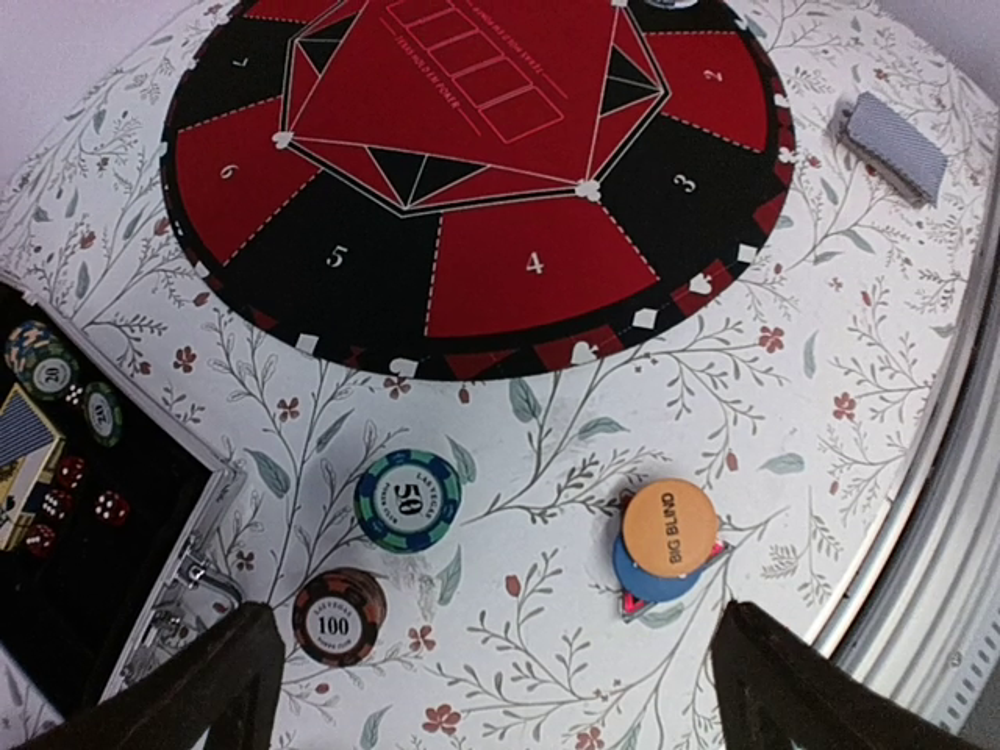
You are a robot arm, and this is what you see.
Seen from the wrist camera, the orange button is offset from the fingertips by 0.084 m to the right.
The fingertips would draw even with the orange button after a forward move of 0.123 m.
